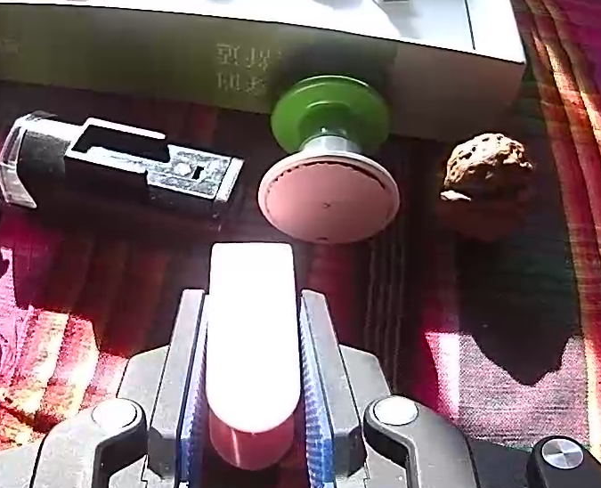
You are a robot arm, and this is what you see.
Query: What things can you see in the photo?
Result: There is a gripper holding a rounded oblong object, a black plastic part, a spool-like object with two discs, a rough brown lump like a walnut, and a box, all on a striped cloth.
Query: Pick the farther one: the point at [250, 337] or the green-rimmed white box at [197, 68].
Result: the green-rimmed white box
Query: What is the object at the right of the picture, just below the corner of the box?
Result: It is a rough, brown, roundish object that looks like a walnut.
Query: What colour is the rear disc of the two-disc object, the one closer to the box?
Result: It is green.
